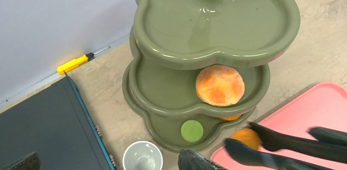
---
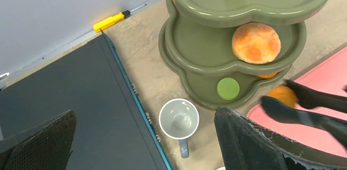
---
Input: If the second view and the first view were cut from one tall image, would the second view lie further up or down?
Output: down
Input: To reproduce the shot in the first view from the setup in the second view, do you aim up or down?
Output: up
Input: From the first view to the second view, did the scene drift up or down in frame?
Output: up
